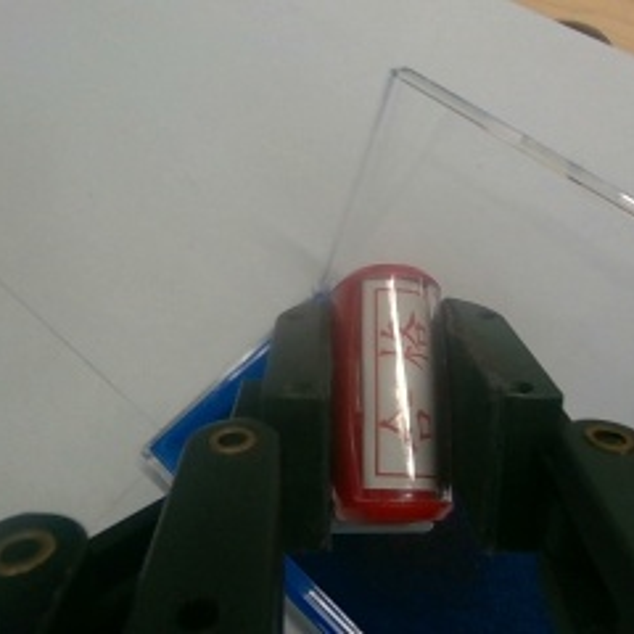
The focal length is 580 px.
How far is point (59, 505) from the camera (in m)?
0.19
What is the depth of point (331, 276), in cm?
23.3
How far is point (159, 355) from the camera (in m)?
0.22
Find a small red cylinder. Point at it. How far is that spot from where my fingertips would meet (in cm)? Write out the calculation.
Where the fingertips would meet: at (379, 360), depth ≈ 11.2 cm
Small red cylinder: at (392, 492), depth ≈ 8.9 cm
Forward = object depth - fingertip depth = 8.9 - 11.2 = -2.3 cm
Right of the fingertips ≈ 0.0 cm
Down from the fingertips ≈ 1.9 cm
Distance = sqrt(forward^2 + right^2 + down^2) = sqrt((-2.3)^2 + 0.0^2 + 1.9^2) = 3.0 cm
